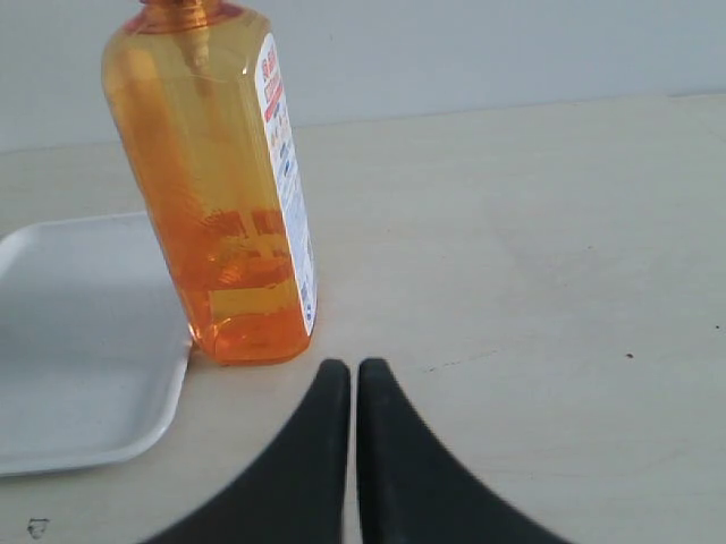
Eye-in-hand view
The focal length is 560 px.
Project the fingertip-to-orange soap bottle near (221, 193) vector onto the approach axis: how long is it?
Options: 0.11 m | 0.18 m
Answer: 0.18 m
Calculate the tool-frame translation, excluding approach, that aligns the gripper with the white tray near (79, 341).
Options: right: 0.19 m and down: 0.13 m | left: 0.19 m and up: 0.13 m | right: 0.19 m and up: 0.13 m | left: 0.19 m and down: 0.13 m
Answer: left: 0.19 m and down: 0.13 m
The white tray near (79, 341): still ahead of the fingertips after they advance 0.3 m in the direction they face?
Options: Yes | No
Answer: No
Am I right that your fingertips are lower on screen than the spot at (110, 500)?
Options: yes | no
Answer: no
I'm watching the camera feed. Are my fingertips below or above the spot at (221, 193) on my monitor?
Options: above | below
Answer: below
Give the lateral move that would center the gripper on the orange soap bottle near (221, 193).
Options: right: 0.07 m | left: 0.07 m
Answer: left: 0.07 m
